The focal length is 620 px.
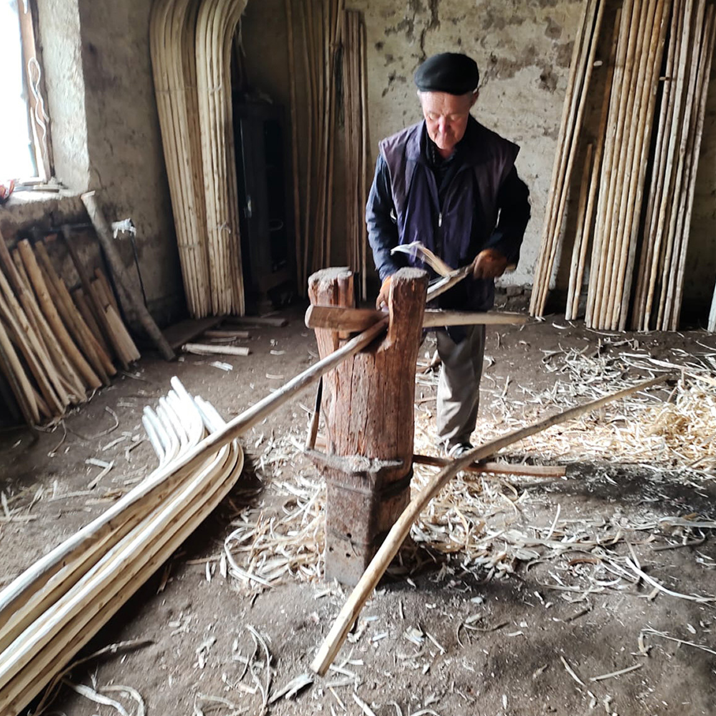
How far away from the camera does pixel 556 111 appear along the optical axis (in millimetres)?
5203

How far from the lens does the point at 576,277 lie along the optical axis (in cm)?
526

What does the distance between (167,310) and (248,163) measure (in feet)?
4.71

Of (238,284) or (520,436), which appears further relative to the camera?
(238,284)

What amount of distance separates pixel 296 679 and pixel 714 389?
10.4 feet

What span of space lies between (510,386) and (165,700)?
291 cm

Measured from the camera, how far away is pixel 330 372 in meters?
2.00

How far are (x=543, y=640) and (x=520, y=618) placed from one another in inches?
4.3

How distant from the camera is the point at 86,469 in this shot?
3180 millimetres

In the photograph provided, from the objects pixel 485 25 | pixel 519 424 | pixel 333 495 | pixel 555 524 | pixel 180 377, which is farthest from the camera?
pixel 485 25

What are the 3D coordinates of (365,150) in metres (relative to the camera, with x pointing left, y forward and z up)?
(-0.07, 5.72, 1.91)

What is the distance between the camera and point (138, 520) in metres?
2.41

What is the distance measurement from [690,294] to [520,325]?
58.8 inches

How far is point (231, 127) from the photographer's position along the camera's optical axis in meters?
5.05

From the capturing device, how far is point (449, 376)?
9.51ft

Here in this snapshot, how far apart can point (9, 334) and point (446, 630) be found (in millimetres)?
3032

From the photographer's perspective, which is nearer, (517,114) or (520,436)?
(520,436)

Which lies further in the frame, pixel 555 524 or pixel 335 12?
pixel 335 12

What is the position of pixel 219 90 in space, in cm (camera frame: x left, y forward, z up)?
(109, 490, 211)

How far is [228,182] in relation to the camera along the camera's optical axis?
5.18m

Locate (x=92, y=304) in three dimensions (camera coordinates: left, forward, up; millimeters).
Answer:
(1851, 4324, 371)

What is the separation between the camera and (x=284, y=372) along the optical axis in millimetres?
4441

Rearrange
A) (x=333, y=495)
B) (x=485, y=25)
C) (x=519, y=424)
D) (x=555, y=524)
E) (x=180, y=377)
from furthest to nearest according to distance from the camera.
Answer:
(x=485, y=25), (x=180, y=377), (x=519, y=424), (x=555, y=524), (x=333, y=495)
